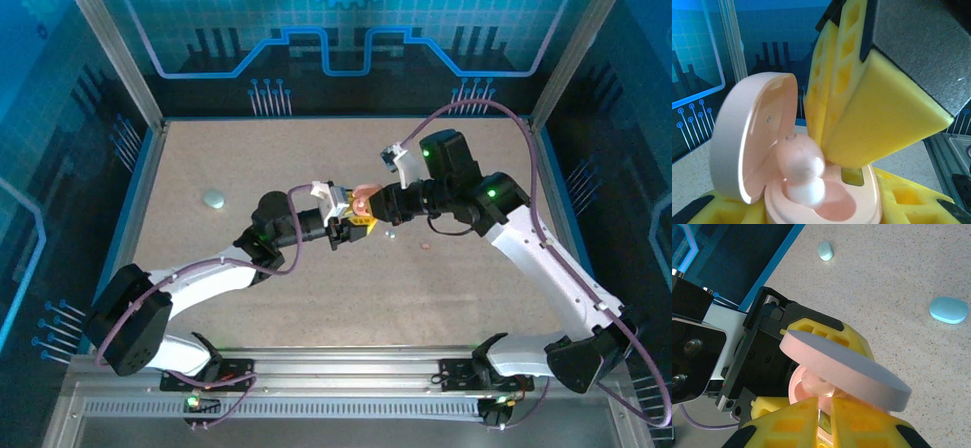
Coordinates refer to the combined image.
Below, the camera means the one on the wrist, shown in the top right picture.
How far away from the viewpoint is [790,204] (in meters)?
0.062

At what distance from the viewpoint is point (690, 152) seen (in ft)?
1.834

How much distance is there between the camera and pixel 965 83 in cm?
5.5

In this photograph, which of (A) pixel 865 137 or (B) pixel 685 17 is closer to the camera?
(A) pixel 865 137

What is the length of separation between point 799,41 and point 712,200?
635mm

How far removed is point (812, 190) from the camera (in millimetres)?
65

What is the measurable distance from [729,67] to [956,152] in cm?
82.7

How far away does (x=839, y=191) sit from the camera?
2.72 inches

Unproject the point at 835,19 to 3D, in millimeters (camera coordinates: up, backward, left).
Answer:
(44, -85, -7)

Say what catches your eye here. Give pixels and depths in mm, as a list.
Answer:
- glossy pink earbud (801, 162): 62 mm

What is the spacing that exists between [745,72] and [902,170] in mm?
666

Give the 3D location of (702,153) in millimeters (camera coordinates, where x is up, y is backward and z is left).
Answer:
(-129, -554, 366)

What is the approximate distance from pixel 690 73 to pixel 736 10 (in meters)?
0.284

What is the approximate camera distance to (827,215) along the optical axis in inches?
2.51

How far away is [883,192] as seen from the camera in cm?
7.1

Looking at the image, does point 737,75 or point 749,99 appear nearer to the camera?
point 749,99

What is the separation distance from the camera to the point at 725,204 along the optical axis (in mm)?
63

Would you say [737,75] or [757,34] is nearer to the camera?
[757,34]
